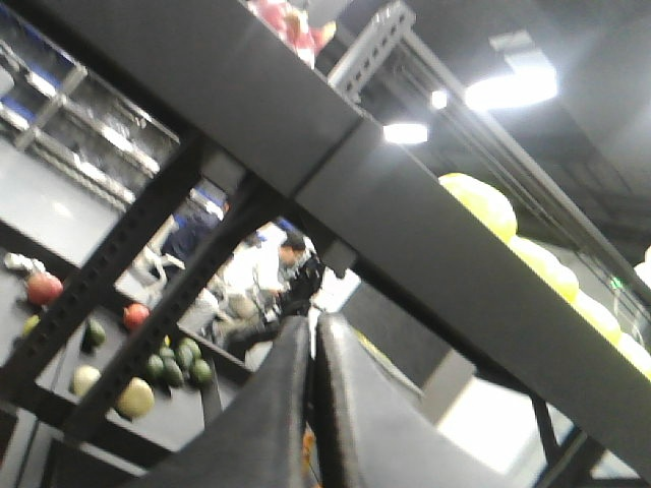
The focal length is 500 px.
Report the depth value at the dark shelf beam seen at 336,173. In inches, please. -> roughly 17.3 inches
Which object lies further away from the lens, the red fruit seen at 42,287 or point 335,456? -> the red fruit seen at 42,287
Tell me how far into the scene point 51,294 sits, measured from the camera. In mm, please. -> roughly 1226 millimetres
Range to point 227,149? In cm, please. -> roughly 42.0 centimetres
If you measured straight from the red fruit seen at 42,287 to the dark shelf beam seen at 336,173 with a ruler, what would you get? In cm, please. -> roughly 107.0 centimetres
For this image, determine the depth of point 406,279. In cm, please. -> roughly 48.6 centimetres
